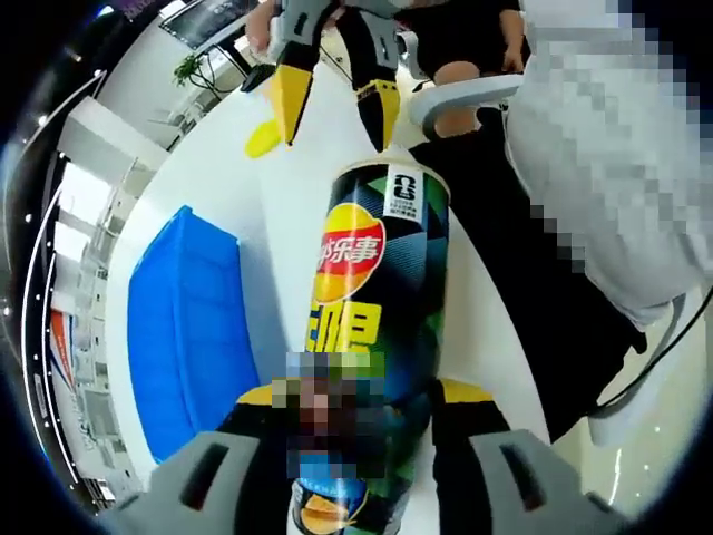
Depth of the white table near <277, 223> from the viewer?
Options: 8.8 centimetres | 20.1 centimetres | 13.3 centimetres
20.1 centimetres
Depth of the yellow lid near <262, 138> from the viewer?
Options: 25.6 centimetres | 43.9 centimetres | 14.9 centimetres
25.6 centimetres
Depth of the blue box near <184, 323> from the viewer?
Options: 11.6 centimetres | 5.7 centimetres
11.6 centimetres
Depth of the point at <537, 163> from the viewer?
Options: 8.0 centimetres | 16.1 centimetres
16.1 centimetres
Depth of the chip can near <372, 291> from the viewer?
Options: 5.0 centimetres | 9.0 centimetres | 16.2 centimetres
9.0 centimetres
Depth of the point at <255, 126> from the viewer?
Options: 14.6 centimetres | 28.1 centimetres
28.1 centimetres
